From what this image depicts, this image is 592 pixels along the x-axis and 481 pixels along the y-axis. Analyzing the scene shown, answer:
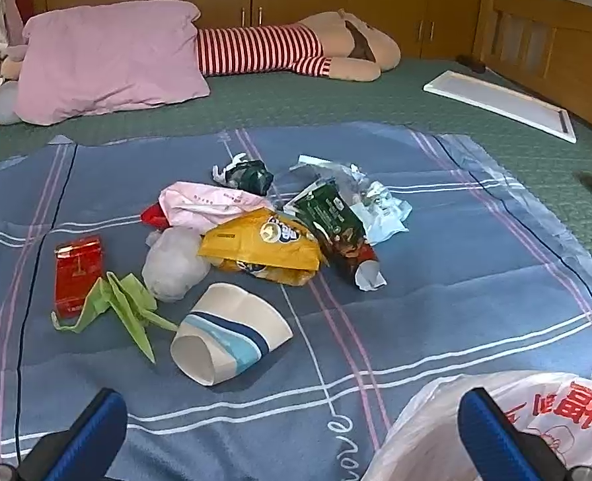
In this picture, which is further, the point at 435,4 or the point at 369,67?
the point at 435,4

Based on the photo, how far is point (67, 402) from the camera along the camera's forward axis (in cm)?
28.8

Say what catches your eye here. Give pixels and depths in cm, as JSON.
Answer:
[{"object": "red packet", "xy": [78, 275], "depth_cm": 38.8}, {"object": "pink wrapper", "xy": [205, 199], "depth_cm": 45.1}, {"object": "yellow snack bag", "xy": [265, 249], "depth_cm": 37.7}, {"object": "green wrapper", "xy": [337, 229], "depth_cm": 45.1}, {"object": "white board", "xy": [499, 104], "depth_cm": 113.4}, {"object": "paper cup", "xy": [228, 343], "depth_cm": 32.1}]

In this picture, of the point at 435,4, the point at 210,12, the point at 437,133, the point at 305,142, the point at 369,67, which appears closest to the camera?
the point at 305,142

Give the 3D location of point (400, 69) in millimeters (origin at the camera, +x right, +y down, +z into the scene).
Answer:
(375, -623, 1346)

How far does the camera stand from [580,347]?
37.8 centimetres

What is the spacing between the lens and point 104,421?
0.289 feet

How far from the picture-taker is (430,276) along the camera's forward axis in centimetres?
45.1

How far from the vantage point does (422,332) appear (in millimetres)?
380

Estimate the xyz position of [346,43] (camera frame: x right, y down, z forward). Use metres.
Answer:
(0.158, -0.622, 1.165)

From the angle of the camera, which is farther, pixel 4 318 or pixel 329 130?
pixel 329 130

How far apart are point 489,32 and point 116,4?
5.114ft

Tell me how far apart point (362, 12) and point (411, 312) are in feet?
4.829

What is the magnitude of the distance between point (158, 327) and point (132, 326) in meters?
0.039

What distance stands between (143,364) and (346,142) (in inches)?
21.93

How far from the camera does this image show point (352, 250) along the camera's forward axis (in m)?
0.415

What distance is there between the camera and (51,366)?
31.6 cm

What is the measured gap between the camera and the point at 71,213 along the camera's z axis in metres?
0.519
